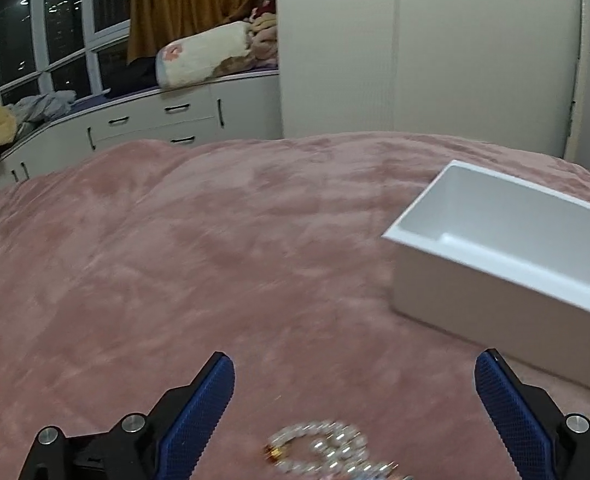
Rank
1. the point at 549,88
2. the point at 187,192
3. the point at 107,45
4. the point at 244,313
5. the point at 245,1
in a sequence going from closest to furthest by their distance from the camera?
the point at 244,313 < the point at 187,192 < the point at 549,88 < the point at 245,1 < the point at 107,45

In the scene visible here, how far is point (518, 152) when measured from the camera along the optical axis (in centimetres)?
55.3

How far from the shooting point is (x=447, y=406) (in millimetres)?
217

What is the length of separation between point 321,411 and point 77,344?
24.8 centimetres

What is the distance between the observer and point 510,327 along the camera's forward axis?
222 mm

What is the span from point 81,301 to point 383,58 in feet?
3.513

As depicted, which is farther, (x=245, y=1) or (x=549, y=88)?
(x=245, y=1)

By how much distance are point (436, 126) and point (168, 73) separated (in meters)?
1.177

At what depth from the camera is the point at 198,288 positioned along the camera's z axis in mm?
347

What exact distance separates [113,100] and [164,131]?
0.372 m

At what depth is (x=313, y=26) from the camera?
93.5 cm

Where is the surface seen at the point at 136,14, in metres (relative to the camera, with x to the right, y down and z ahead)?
(-1.041, -1.384, 1.566)

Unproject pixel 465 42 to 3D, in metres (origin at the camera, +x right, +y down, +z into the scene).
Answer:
(0.582, -0.744, 0.963)

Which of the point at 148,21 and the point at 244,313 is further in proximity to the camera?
the point at 148,21

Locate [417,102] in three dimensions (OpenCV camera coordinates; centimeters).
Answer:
(44.0, -52.8, 112.9)

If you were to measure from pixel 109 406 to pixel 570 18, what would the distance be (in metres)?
1.702

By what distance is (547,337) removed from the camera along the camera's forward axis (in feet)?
0.655

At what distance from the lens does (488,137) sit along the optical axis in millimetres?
1179

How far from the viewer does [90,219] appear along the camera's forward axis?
45.0cm

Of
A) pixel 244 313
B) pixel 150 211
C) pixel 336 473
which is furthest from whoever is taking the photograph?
pixel 150 211

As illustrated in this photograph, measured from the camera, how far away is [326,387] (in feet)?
0.816

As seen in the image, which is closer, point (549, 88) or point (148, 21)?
point (549, 88)
